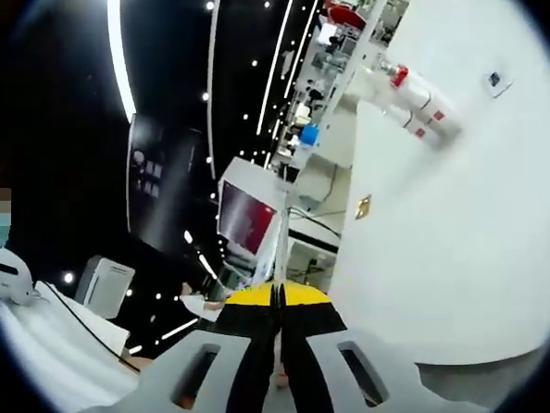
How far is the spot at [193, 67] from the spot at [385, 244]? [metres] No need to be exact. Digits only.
3.0

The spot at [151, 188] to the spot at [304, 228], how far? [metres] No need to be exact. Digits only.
1.7

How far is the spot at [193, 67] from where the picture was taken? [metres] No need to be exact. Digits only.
2.1

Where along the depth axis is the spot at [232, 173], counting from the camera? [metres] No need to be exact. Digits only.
5.0

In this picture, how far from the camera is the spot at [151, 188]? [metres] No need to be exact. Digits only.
0.7

